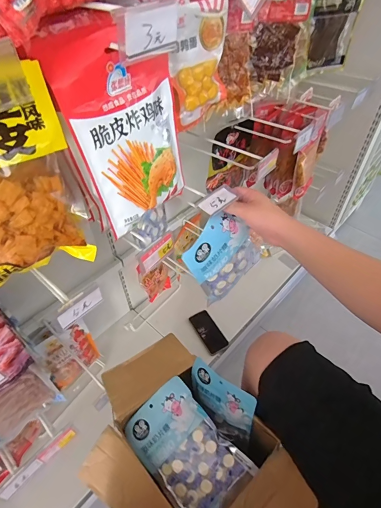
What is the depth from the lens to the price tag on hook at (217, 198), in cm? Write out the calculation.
Edges: (201, 210), (231, 189)
True size across the line of sight ≈ 6.6 cm
Size in pixels = √((231 - 201)² + (210 - 189)²) = 37 px
Focal length ≈ 310 px
Distance from the camera = focal length · true size / size in pixels = 310 · 6.6 / 37 = 55.3 cm
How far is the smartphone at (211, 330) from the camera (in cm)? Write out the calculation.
Edges: (196, 313), (221, 351)
True size across the line of sight ≈ 15.8 cm
Size in pixels = √((221 - 196)² + (351 - 313)²) = 45 px
Distance from the camera = focal length · true size / size in pixels = 310 · 15.8 / 45 = 108.8 cm
